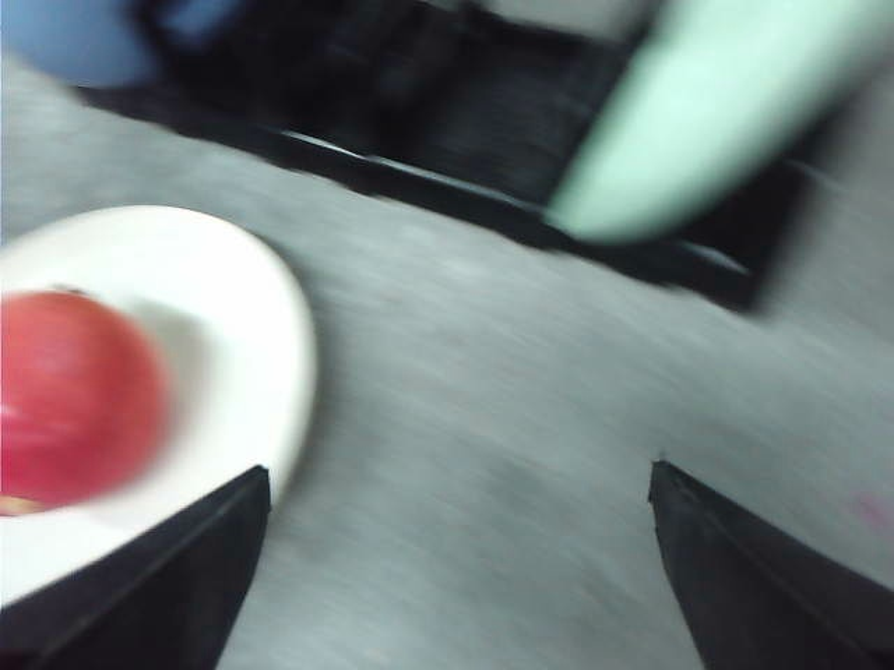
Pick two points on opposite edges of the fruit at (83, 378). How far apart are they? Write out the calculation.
Real span: about 7.2 cm
Edge pixels: (83, 296), (83, 499)
Apparent span = 499 - 296 = 203 px
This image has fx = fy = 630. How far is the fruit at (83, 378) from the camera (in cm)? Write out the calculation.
Distance = focal length * real span / apparent span = 630 * 7.2 / 203 = 22.3 cm
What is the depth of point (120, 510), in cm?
24.5
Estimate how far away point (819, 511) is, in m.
0.202
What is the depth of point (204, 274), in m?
0.280
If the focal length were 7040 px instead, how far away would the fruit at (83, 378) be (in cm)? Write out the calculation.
Distance = focal length * real span / apparent span = 7040 * 7.2 / 203 = 249.7 cm
